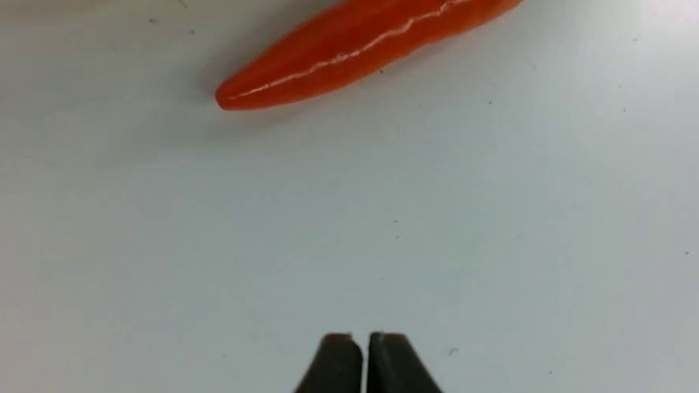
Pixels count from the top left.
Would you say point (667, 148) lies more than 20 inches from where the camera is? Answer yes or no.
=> No
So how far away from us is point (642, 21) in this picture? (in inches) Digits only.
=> 13.5
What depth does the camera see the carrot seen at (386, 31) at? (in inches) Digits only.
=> 10.7
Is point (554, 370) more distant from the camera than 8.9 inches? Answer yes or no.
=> Yes
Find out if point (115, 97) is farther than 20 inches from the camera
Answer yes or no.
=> No
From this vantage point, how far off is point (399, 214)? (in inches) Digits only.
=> 11.4
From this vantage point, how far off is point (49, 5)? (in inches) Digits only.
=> 10.2
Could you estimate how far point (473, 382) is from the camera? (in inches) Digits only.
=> 11.3
